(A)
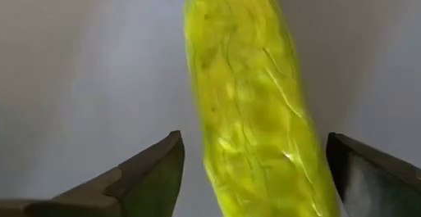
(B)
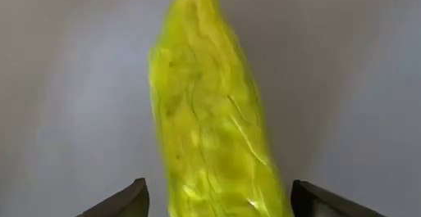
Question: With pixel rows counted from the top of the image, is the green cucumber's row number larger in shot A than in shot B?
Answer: no

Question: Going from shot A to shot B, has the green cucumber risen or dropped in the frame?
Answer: dropped

